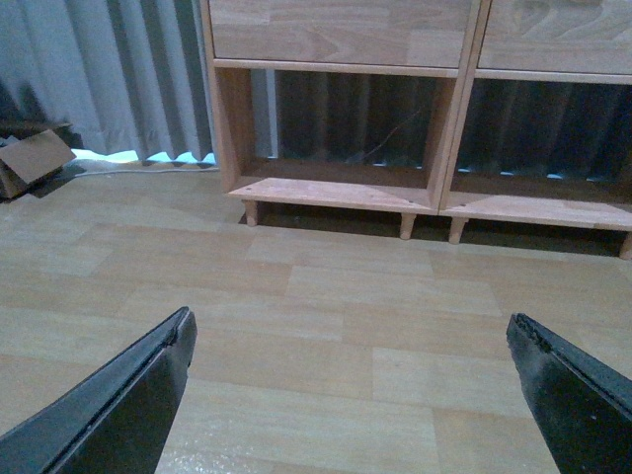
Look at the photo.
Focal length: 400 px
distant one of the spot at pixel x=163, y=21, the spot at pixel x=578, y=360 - the spot at pixel x=163, y=21
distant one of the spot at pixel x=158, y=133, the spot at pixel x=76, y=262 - the spot at pixel x=158, y=133
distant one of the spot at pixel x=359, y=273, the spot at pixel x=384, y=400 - the spot at pixel x=359, y=273
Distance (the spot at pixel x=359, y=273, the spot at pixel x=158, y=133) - 38.0 inches
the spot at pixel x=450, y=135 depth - 38.2 inches
